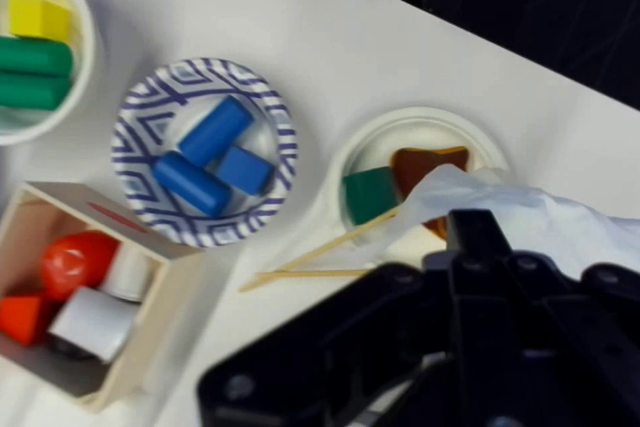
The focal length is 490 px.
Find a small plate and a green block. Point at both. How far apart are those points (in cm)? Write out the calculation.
Small plate: at (182, 91), depth ≈ 40.9 cm
Green block: at (369, 185), depth ≈ 38.5 cm
Offset in the image plane ≈ 17.6 cm
Depth offset = 40.9 - 38.5 = 2.4 cm
Distance = √(offset in the image plane² + depth offset²) = √(17.6² + 2.4²) = 17.8 cm
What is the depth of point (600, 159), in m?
0.403
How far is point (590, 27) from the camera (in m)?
1.204
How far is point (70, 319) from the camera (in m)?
0.360
